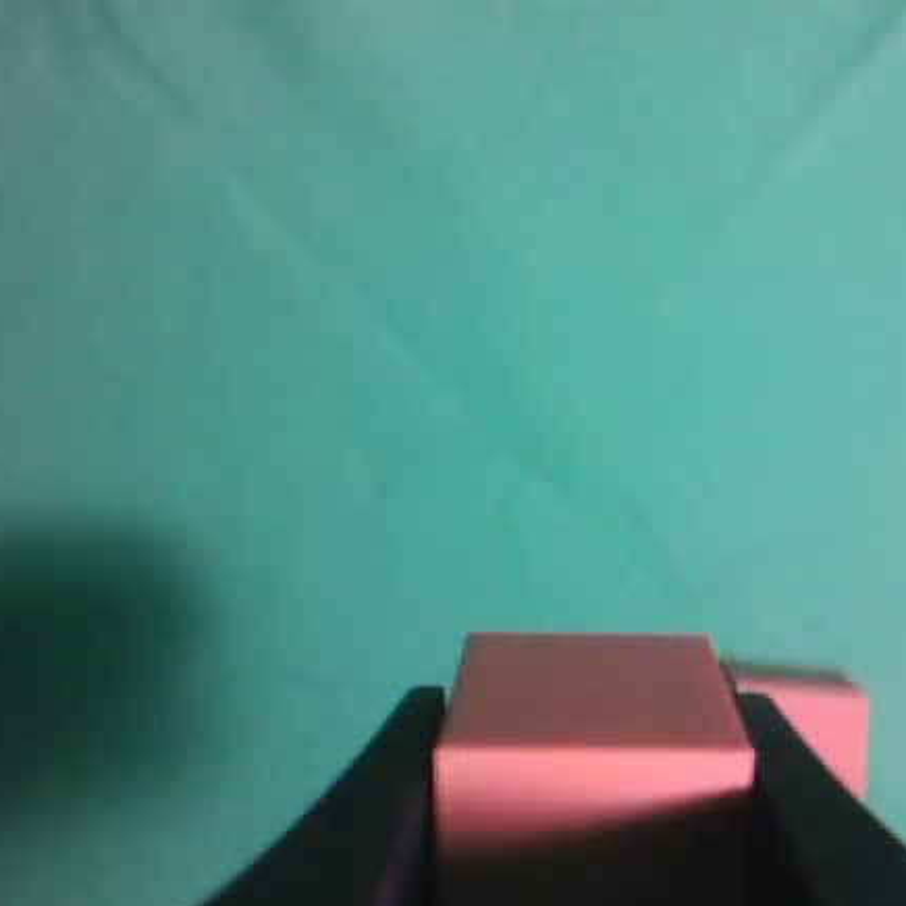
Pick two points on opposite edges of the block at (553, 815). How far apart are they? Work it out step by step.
True size ≈ 3.0 cm
Opposite edges: (437, 815), (749, 815)
Apparent size = 749 - 437 = 312 px
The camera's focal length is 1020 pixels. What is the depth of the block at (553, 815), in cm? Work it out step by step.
Distance from the camera = focal length · true size / apparent size = 1020 · 3.0 / 312 = 9.8 cm
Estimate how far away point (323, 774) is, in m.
0.269
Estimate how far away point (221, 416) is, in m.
0.272
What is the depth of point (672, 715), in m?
0.105
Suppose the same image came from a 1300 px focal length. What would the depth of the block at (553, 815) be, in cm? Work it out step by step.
Distance from the camera = focal length · true size / apparent size = 1300 · 3.0 / 312 = 12.5 cm
